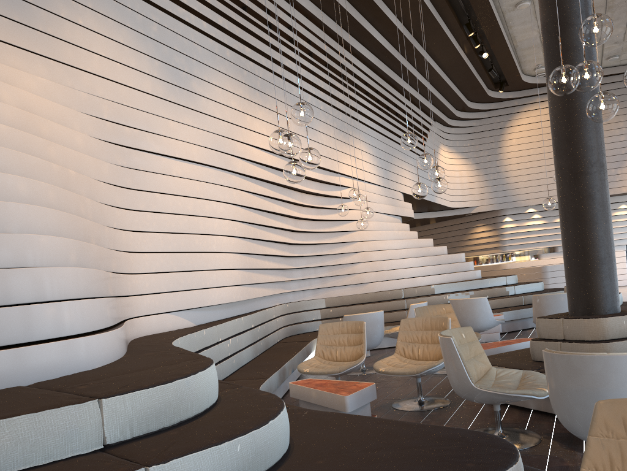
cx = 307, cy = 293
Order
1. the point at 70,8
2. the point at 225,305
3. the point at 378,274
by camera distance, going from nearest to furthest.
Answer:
the point at 70,8, the point at 225,305, the point at 378,274

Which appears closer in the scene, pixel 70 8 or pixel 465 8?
pixel 70 8

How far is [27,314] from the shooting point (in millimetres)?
2476

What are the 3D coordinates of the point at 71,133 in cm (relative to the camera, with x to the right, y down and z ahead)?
(-172, -117, 394)

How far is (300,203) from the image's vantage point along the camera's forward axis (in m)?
7.83

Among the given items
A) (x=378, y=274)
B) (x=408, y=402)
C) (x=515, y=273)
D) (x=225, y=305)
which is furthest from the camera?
(x=515, y=273)

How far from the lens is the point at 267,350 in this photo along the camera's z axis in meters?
7.10

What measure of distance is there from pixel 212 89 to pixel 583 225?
3883 millimetres

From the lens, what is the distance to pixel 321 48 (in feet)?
28.1

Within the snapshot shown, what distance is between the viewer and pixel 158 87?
4996 mm

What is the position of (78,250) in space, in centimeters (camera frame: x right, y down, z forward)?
(-136, -26, 322)

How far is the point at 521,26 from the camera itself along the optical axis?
37.9ft

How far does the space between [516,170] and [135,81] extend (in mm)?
13498

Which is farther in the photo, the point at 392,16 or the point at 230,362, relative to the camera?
the point at 392,16

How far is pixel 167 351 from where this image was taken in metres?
3.06

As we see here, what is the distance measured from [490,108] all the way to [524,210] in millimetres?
3132

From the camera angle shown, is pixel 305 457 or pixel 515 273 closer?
pixel 305 457

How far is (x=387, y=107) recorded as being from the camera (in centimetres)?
1141

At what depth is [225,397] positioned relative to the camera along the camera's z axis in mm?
2491

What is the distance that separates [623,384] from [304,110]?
8.62 ft

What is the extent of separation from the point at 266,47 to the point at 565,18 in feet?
12.5

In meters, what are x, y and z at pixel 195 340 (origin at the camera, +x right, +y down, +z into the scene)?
(-0.92, 0.38, 4.44)

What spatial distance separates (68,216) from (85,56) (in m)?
1.74
